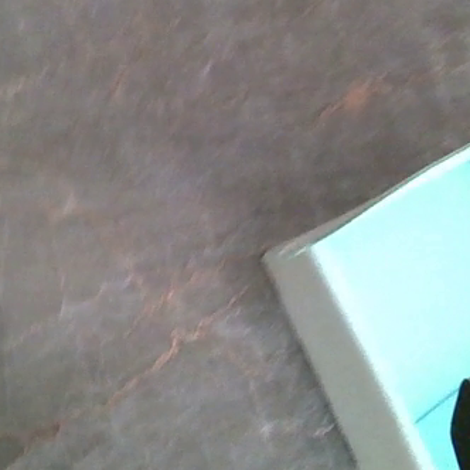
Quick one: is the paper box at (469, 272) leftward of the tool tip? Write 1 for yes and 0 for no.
0
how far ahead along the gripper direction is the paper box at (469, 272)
174 millimeters in the pointing direction.
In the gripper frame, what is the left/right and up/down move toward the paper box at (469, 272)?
The gripper should go 136 millimeters right and 85 millimeters down.
